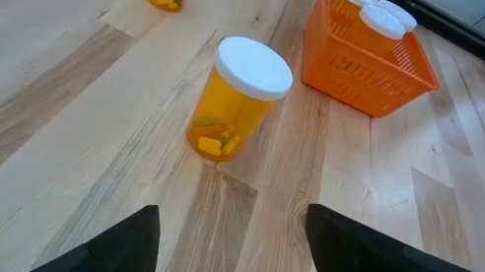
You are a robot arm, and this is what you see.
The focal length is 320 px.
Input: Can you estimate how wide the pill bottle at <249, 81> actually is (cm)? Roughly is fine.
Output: 4
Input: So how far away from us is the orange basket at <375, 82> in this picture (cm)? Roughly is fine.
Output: 28
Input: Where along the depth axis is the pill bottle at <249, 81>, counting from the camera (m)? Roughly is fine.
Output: 0.16
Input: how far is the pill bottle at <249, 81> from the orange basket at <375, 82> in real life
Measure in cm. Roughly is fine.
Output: 18
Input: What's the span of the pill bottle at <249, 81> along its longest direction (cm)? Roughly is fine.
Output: 8
